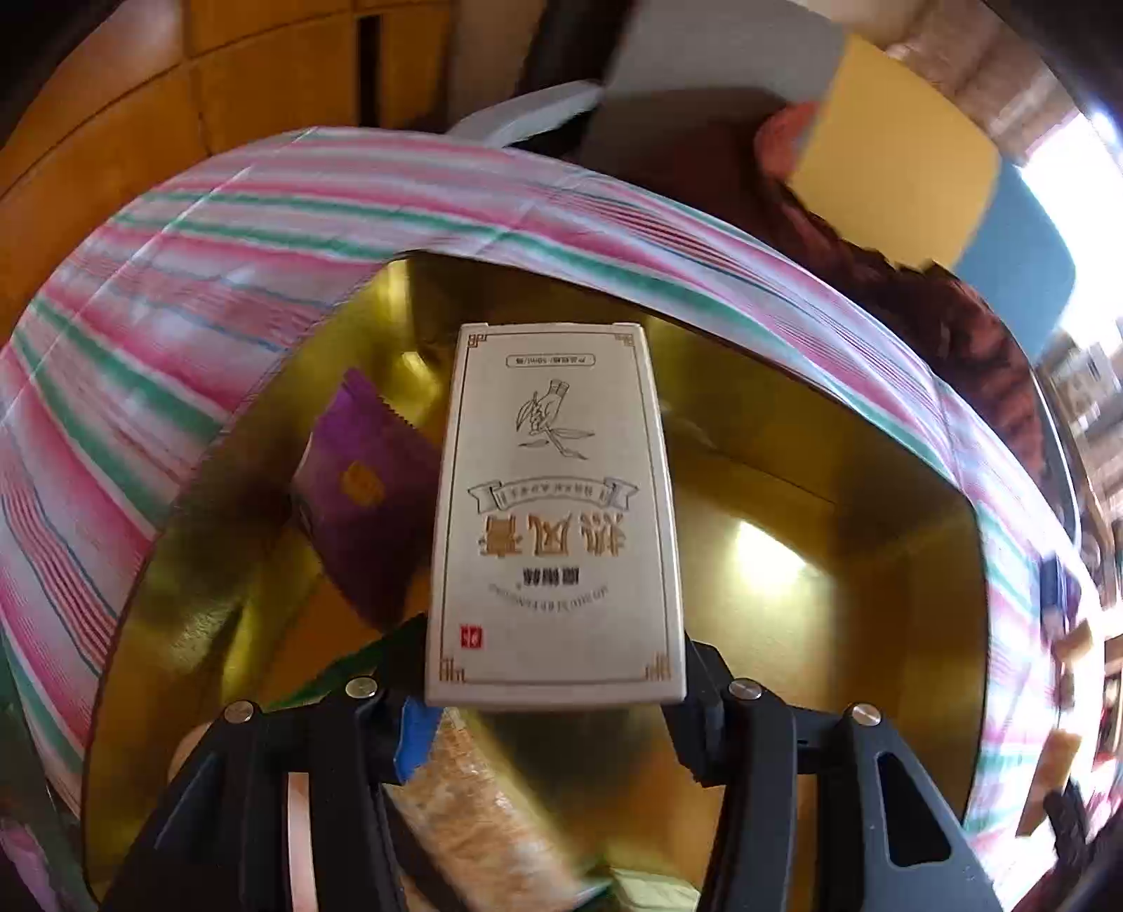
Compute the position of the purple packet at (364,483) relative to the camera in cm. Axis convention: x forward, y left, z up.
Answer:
(11.0, 5.1, 0.2)
